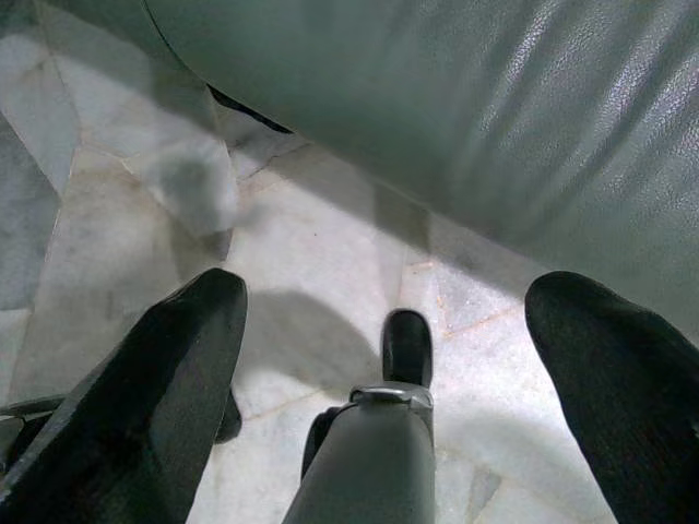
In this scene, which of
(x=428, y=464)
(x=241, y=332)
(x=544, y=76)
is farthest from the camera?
(x=428, y=464)

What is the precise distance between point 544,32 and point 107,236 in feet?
2.544

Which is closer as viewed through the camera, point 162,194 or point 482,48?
point 482,48

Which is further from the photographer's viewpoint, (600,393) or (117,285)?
(117,285)

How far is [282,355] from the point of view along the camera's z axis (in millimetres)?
686

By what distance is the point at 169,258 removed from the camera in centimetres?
72.5

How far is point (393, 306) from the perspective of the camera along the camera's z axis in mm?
649

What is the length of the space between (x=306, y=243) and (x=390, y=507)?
1.727 ft

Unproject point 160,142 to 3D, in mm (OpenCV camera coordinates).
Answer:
(-306, -181, 724)

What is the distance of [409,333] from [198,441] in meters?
0.545

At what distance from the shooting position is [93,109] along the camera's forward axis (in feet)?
2.478

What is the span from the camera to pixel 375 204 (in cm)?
65.7

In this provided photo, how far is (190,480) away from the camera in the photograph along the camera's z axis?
7.5 centimetres

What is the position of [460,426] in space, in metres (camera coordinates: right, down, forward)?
(0.160, 0.246, 0.631)

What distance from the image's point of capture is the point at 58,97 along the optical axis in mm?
776

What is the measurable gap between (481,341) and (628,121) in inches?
19.99

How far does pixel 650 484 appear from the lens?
6.6 cm

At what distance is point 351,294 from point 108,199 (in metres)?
0.448

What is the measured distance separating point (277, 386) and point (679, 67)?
63.9 cm

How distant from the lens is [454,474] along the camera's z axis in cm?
63.8

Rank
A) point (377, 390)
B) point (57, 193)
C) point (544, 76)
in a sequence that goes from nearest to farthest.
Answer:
point (544, 76) → point (377, 390) → point (57, 193)

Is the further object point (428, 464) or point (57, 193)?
point (57, 193)

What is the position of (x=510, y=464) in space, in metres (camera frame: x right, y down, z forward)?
(0.227, 0.294, 0.615)
